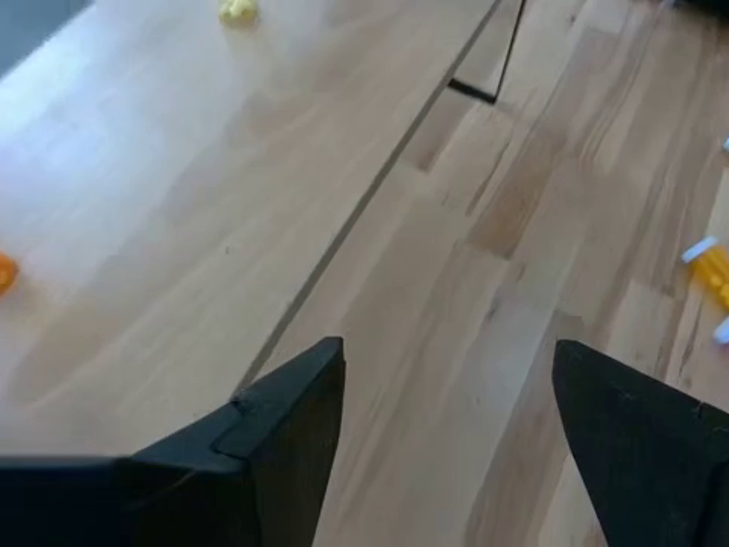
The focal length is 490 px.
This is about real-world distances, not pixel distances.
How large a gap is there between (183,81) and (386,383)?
0.709ft

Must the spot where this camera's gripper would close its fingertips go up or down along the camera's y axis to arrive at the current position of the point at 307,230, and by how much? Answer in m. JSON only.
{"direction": "up", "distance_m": 0.039}

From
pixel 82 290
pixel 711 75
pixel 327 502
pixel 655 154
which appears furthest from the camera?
pixel 711 75

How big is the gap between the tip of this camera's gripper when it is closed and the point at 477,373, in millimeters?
237

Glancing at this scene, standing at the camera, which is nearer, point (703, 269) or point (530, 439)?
point (530, 439)

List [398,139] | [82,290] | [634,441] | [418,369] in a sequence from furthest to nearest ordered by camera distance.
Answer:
1. [418,369]
2. [398,139]
3. [82,290]
4. [634,441]

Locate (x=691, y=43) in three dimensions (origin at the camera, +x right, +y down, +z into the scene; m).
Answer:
(0.327, -0.230, 0.458)

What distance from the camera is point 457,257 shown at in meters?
0.372

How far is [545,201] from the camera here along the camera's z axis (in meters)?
0.390

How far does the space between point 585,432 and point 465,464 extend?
0.241 metres

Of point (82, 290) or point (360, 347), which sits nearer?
point (82, 290)

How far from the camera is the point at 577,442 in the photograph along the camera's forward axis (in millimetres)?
90

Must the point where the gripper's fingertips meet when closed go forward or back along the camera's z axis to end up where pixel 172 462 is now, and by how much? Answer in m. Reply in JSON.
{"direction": "back", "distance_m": 0.048}

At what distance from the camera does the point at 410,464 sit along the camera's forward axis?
31.0cm

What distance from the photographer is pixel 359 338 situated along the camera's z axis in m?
0.349

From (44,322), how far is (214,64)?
0.150 m

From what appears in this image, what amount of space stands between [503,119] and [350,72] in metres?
0.221

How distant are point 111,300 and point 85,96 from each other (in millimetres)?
120

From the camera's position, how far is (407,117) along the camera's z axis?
0.240 meters

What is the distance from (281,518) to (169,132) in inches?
8.65

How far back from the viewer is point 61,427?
187 mm

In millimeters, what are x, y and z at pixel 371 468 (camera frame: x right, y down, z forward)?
(5, 124, 311)

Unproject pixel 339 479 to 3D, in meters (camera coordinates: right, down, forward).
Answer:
(-0.015, 0.129, 0.309)

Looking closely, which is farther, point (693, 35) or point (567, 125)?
point (693, 35)

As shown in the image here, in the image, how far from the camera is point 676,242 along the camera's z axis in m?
0.367

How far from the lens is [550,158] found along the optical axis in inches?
16.05

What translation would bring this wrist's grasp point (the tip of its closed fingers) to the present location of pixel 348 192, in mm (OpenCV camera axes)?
(-28, -56, 116)
